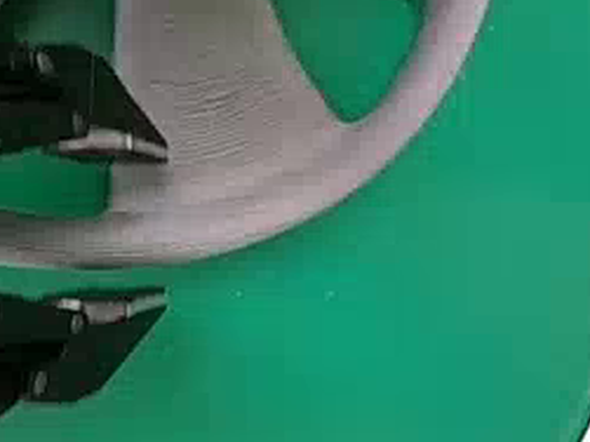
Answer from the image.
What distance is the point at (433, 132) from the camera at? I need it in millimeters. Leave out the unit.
263
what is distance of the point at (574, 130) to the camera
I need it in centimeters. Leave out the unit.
30.9
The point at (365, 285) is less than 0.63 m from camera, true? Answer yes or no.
Yes.
